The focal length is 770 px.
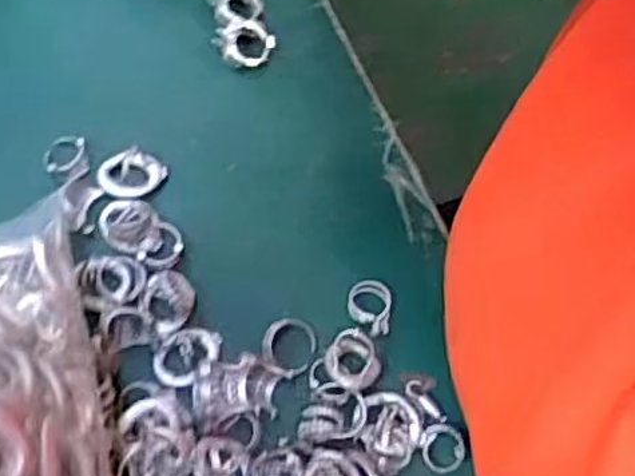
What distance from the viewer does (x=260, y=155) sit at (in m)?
0.443

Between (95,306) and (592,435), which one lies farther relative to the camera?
(95,306)

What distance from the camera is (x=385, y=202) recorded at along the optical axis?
1.452ft

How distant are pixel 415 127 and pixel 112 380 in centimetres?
86.7

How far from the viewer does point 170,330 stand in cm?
40.6

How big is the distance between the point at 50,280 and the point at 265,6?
0.770ft

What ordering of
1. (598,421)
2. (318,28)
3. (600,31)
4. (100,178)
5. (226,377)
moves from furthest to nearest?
(318,28)
(100,178)
(226,377)
(598,421)
(600,31)

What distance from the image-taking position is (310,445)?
1.275 feet

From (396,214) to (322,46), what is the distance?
117 mm

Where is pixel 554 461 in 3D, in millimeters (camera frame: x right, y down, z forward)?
(78, 74, 262)

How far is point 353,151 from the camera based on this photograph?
448 millimetres

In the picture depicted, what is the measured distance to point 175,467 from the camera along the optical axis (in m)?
0.360

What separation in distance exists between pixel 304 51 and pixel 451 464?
251mm

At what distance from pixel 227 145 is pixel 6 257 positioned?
0.167 m

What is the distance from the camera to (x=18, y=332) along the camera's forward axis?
0.267 m

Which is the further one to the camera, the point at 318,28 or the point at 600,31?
the point at 318,28

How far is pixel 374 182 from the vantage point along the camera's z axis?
0.444 m

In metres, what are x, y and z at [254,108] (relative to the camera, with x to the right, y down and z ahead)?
(-0.038, -0.077, 0.458)

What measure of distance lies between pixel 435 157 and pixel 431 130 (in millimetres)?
43

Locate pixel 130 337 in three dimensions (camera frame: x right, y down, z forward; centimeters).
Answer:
(-9.8, 5.2, 40.3)

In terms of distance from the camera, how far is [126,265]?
413 millimetres

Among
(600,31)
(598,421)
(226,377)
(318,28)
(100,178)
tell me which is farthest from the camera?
(318,28)

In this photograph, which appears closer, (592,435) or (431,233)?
(592,435)
